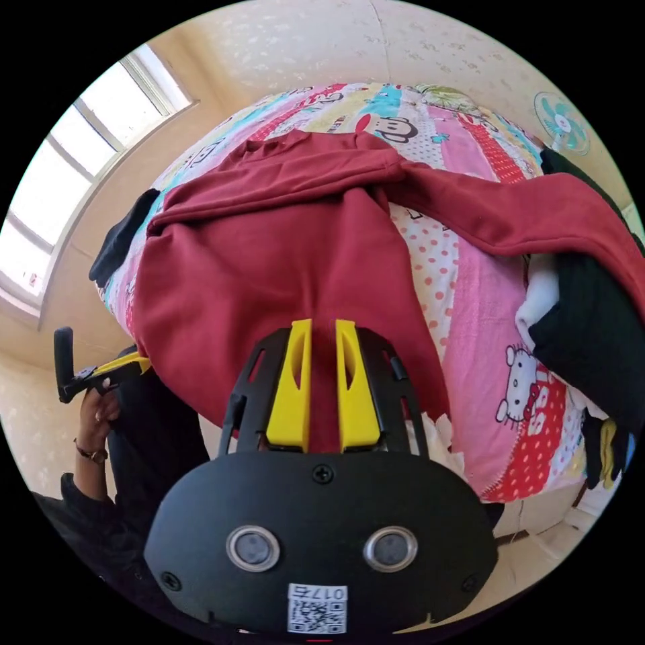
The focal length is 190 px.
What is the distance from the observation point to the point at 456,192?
182mm

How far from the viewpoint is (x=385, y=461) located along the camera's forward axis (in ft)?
0.154

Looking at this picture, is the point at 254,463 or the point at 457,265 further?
the point at 457,265

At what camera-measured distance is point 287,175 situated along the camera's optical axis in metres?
0.257

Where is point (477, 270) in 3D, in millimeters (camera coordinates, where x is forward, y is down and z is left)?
(195, -79, -205)

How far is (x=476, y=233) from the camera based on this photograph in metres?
0.189

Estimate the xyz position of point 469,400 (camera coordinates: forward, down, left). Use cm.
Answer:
(15.7, 7.5, -15.6)

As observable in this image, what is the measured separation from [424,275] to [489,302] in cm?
9.2

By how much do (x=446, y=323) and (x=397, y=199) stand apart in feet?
0.711

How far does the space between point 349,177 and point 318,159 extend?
0.331 feet

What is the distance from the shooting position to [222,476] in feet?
0.136

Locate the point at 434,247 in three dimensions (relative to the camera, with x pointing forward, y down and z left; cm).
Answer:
(22.1, -11.4, -15.3)

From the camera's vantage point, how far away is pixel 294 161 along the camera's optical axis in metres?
0.265

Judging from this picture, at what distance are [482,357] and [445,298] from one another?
3.20 inches

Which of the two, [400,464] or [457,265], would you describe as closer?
[400,464]

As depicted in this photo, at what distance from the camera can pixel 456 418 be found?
157mm

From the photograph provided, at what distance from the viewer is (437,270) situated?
0.209m

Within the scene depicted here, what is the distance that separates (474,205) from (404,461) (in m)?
0.304

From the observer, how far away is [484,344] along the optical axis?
0.169 meters

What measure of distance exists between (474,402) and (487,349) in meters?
0.063
